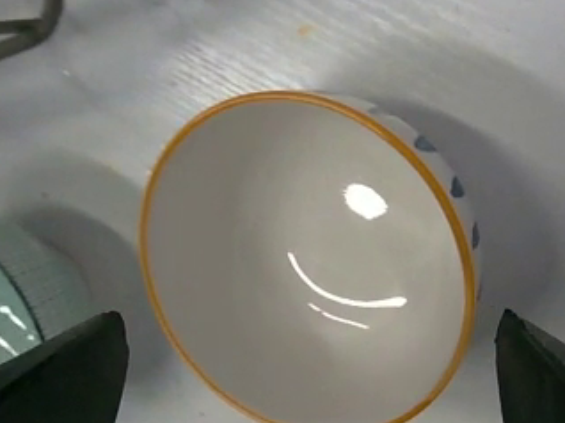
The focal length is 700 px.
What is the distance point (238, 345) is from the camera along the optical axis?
0.256 m

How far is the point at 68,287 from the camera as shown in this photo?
0.955 ft

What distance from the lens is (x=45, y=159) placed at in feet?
1.057

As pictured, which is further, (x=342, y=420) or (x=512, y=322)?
(x=342, y=420)

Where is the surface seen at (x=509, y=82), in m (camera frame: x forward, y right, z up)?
(0.217, 0.071, 0.040)

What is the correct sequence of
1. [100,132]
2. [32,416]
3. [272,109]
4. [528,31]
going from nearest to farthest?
[32,416], [528,31], [272,109], [100,132]

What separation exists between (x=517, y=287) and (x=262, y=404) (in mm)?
96

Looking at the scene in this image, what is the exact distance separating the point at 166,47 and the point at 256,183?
6.3 centimetres

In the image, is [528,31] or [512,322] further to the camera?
[528,31]

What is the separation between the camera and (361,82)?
241 mm

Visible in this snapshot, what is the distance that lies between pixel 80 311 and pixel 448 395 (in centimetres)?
15.3

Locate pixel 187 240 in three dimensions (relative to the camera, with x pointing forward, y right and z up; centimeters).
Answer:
(24.8, -3.3, -1.0)

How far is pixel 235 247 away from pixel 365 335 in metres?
0.060

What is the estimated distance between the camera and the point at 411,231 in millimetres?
247

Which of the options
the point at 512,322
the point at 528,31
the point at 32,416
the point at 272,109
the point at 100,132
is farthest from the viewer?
the point at 100,132

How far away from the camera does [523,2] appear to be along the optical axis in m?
0.209

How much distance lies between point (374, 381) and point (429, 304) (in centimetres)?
3.5

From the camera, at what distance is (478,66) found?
0.221 meters

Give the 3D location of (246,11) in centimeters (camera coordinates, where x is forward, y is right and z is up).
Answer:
(25.5, -1.3, 7.1)

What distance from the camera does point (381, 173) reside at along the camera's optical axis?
246 millimetres

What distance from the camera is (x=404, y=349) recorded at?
258 mm

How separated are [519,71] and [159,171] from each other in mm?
117

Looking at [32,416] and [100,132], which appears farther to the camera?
[100,132]
